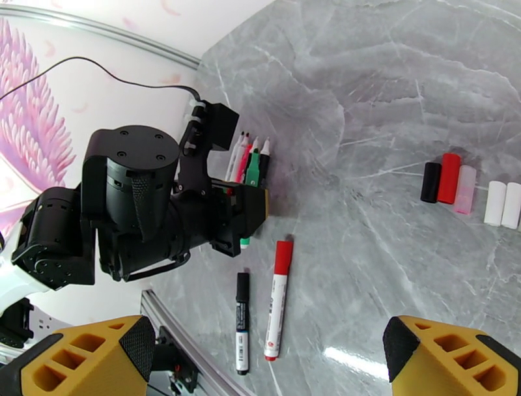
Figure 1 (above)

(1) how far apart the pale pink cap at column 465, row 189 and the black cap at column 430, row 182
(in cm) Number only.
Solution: 3.1
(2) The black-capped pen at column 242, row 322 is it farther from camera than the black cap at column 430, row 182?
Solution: yes
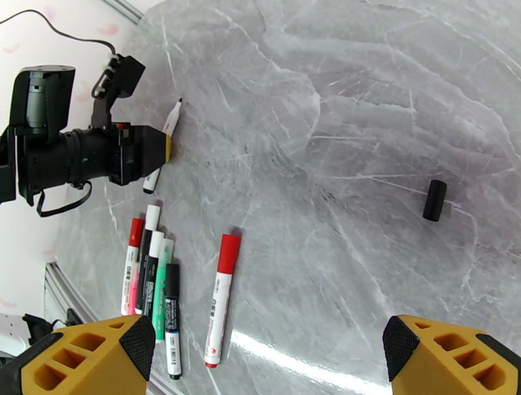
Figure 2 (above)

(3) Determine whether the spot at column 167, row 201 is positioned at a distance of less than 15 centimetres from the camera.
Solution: no
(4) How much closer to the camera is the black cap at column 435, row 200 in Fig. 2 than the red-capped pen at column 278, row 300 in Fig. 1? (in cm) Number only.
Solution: 10.7
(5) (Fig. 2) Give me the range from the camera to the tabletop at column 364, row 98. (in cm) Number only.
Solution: 24.2
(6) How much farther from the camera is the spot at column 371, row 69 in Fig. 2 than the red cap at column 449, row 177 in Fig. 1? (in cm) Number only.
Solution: 7.0
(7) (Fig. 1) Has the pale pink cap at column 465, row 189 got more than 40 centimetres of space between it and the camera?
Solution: no
